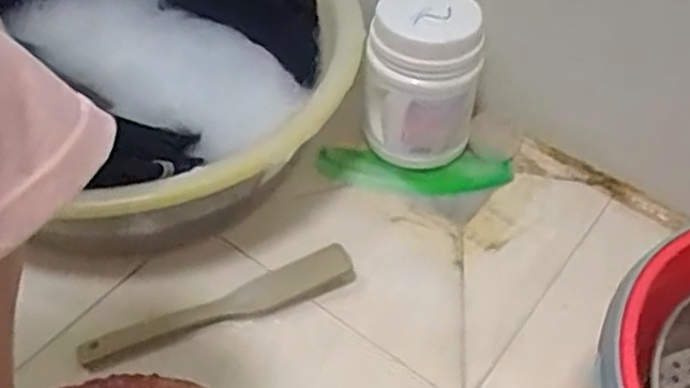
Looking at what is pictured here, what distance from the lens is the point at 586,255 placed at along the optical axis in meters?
0.708

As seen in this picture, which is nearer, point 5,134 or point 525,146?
point 5,134

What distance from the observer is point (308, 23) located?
0.782 metres

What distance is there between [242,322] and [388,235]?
0.163m

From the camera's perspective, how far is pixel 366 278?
27.56 inches

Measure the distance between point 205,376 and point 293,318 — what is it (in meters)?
0.085

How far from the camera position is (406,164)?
2.531 ft

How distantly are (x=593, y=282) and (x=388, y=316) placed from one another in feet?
0.619

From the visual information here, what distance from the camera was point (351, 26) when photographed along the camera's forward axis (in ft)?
2.366

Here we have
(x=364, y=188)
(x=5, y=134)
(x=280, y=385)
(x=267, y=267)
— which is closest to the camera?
(x=5, y=134)

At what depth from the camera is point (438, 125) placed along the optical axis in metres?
0.751

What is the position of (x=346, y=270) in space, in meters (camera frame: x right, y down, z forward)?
(0.002, 0.068, 0.682)

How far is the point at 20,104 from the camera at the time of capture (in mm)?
285

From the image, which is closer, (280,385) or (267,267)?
(280,385)

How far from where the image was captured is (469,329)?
2.157 ft

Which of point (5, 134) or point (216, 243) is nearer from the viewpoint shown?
point (5, 134)

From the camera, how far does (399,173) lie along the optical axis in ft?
2.554

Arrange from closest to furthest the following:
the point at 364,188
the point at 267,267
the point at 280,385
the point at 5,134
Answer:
the point at 5,134 < the point at 280,385 < the point at 267,267 < the point at 364,188

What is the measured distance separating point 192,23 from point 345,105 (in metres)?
0.179

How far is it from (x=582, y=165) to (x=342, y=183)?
0.247 m

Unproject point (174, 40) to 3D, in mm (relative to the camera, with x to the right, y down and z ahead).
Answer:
(-175, -159, 797)

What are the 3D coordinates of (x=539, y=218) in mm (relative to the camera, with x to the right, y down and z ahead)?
(194, 24, 749)

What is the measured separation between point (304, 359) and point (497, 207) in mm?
250
